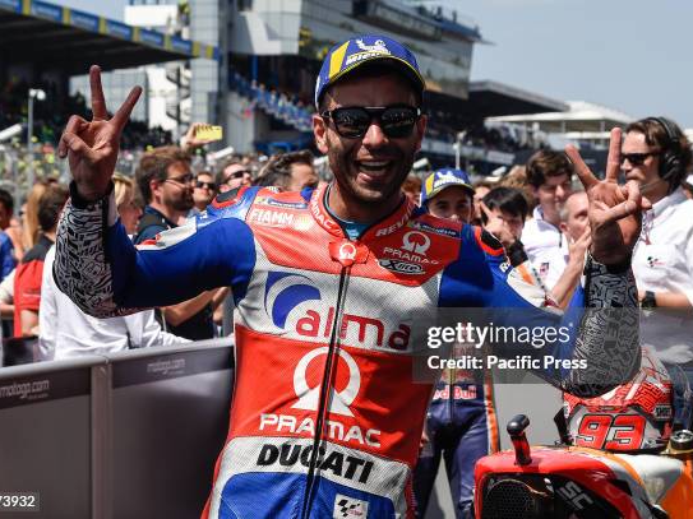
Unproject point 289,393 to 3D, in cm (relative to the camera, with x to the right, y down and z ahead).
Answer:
(-13, 30, 252)

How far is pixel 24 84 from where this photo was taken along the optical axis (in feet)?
125

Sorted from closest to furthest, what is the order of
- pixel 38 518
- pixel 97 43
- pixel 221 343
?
pixel 38 518
pixel 221 343
pixel 97 43

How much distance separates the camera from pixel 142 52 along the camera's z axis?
144 ft

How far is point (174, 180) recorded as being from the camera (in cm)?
616

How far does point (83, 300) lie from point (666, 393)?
170cm

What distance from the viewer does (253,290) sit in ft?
8.64

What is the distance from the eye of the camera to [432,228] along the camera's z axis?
2.69m

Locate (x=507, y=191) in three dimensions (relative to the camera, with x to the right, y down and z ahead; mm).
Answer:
(900, -378, 6238)

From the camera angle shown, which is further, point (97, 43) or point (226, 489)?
point (97, 43)

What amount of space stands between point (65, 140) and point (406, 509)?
44.8 inches

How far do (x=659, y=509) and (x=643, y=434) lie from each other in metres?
0.37

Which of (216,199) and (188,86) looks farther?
(188,86)

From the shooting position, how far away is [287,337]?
8.42ft

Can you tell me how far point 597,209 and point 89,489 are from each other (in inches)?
113

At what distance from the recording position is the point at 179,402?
513 centimetres

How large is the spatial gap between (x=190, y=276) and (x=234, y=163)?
496 centimetres

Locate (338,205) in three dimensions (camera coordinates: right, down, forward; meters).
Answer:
(-0.02, -0.13, 2.65)

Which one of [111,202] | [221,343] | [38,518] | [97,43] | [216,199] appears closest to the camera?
[111,202]

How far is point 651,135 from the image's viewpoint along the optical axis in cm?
440

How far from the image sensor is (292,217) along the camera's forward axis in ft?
8.75

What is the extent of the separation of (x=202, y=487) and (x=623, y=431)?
8.92ft

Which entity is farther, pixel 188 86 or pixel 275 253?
pixel 188 86
